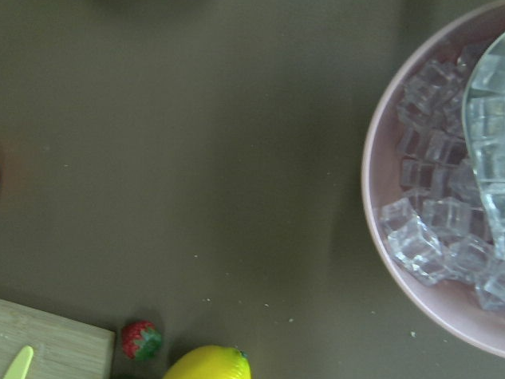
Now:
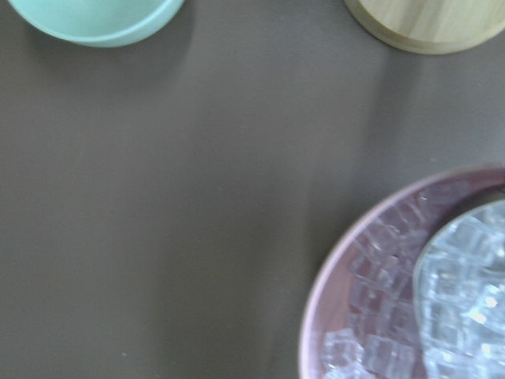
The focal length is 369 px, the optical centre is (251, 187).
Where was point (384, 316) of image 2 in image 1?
[437, 183]
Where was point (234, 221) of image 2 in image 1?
[286, 126]
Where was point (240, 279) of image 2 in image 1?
[296, 179]
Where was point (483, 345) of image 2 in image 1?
out of view
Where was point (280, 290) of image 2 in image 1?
[334, 185]
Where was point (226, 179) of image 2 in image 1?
[275, 87]
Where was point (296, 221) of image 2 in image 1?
[344, 119]
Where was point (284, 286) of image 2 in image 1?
[337, 181]
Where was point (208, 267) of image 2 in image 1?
[265, 171]
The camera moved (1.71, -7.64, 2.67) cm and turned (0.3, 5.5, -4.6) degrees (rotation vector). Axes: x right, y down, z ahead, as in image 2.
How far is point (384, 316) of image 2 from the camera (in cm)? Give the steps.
Same point in image 1: (437, 183)
Lens distortion: small
Without the rotation = (437, 183) rotated by (-0.3, -5.5, 4.6) degrees = (394, 198)
Shift in y = 198 - 316 = -118 px
Pixels from centre = 198 - 187 = 11 px
Depth = (focal length * move down - pixels from centre * move ahead) / shift = (369 * (-7.64) - 11 * 2.67) / (-118) = (-2819.16 - 29.37) / (-118) = -2848.53 / (-118) = 24.1 cm
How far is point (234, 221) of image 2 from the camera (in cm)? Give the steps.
Same point in image 1: (286, 126)
Lens distortion: small
Without the rotation = (286, 126) rotated by (-0.3, -5.5, 4.6) degrees = (255, 130)
Shift in y = 130 - 221 = -91 px
Pixels from centre = 130 - 187 = -57 px
Depth = (focal length * move down - pixels from centre * move ahead) / shift = (369 * (-7.64) - (-57) * 2.67) / (-91) = (-2819.16 - (-152.19)) / (-91) = -2666.97 / (-91) = 29.3 cm
